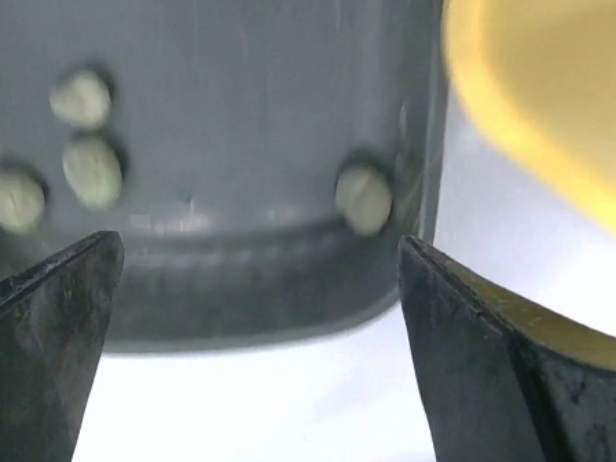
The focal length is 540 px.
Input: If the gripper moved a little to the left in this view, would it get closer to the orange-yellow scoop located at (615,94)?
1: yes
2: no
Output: 2: no
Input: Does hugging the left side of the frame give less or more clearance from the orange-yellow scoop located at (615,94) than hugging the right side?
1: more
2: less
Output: 1: more
